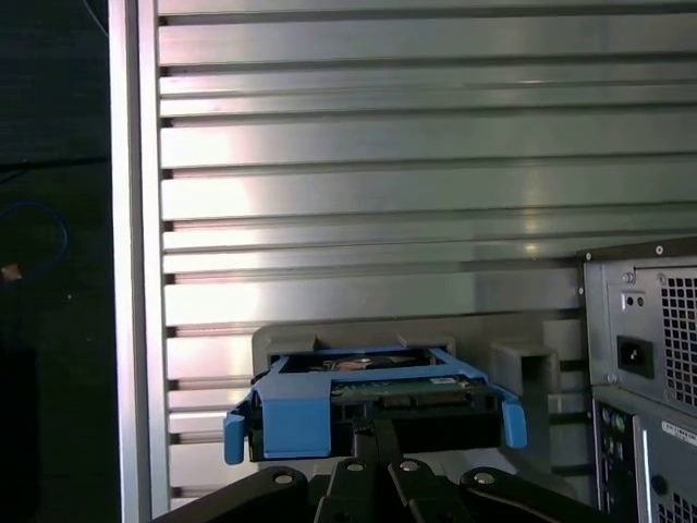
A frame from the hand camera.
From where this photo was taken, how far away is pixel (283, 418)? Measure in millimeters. 165 millimeters
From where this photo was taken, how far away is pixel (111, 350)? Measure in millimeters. 1128 millimeters
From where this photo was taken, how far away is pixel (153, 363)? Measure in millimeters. 320 millimeters
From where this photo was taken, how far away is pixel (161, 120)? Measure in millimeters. 328 millimeters
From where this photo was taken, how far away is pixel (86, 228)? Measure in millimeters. 1142 millimeters
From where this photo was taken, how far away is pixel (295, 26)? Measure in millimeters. 331 millimeters
